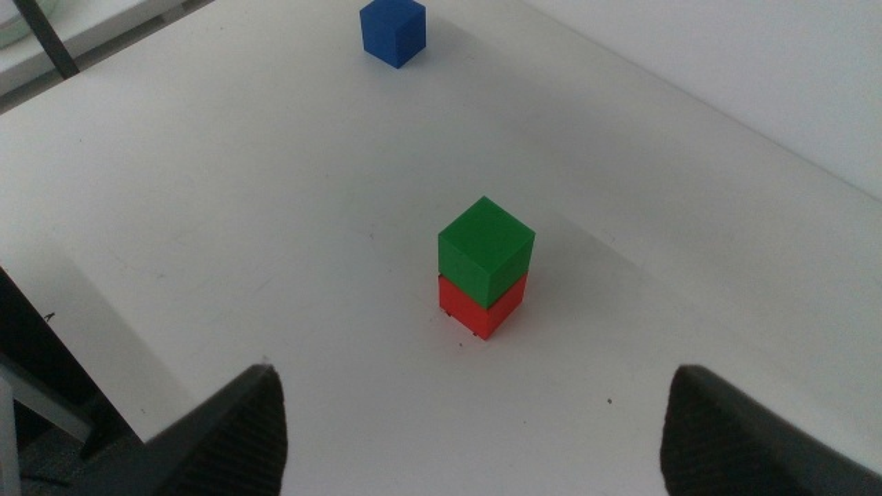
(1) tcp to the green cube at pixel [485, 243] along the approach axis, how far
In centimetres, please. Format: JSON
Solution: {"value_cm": 30.0}
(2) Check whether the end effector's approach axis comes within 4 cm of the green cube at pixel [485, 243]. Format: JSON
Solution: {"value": false}
